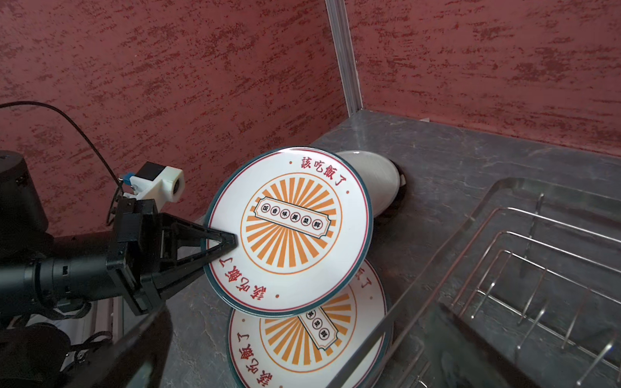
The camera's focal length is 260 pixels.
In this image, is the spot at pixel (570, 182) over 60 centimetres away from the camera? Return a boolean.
False

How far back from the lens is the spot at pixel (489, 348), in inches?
3.1

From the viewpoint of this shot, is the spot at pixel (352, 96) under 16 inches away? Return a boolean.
False

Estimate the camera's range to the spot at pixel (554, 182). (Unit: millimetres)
399

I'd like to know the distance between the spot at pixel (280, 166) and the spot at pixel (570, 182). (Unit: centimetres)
41.0

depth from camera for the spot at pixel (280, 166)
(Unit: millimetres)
316

